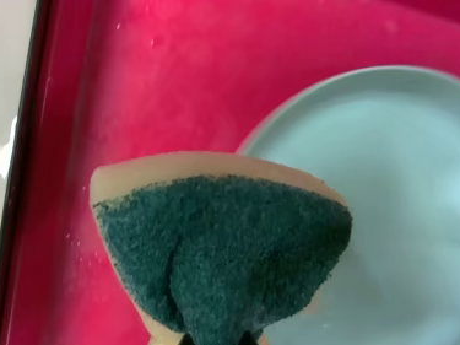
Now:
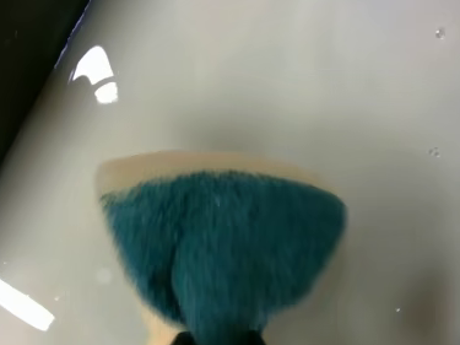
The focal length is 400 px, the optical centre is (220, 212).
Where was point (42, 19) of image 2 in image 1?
out of view
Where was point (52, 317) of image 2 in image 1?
out of view
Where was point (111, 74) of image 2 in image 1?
out of view
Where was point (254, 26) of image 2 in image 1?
out of view
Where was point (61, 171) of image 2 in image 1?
out of view
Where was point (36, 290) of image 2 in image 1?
out of view
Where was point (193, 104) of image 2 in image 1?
out of view
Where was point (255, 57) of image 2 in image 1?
out of view
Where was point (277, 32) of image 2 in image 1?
out of view
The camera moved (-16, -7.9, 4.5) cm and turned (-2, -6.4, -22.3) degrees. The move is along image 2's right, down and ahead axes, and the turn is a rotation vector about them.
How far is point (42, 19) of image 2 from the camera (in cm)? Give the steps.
Same point in image 1: out of view, so can't triangulate
Depth by eye: about 10.7 cm
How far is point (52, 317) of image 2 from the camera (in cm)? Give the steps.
Same point in image 1: out of view, so can't triangulate
Depth by eye: about 14.0 cm
